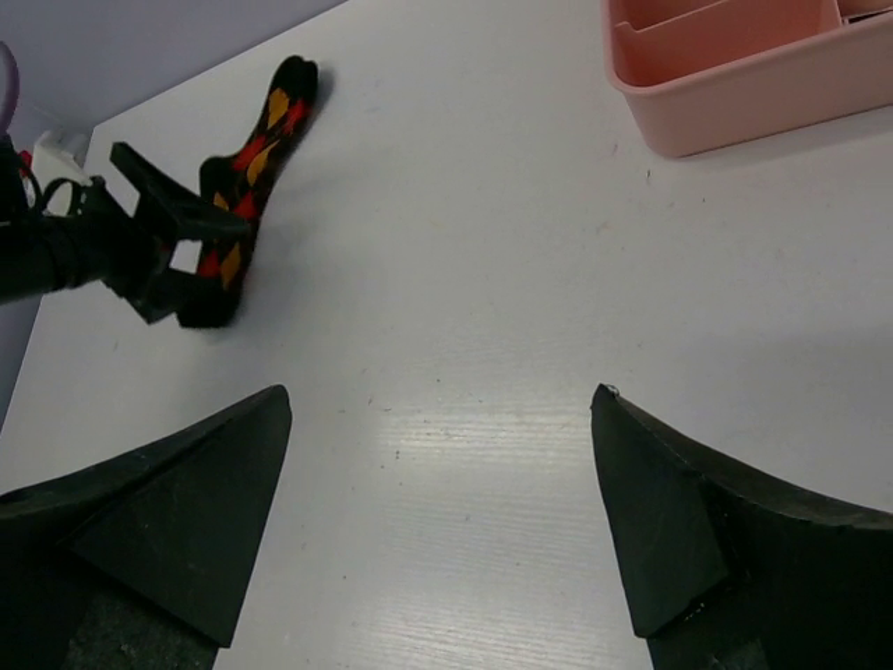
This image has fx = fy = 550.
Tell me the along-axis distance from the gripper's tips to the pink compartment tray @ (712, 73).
0.220 m
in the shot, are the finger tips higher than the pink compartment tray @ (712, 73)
No
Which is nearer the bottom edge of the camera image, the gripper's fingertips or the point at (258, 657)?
The point at (258, 657)
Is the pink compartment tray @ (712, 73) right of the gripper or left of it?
Right
